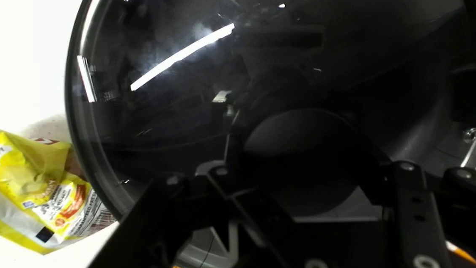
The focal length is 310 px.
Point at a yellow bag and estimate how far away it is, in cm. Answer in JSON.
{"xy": [28, 188], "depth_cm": 22.3}
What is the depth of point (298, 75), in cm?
22.6
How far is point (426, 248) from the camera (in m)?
0.075
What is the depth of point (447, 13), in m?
0.208
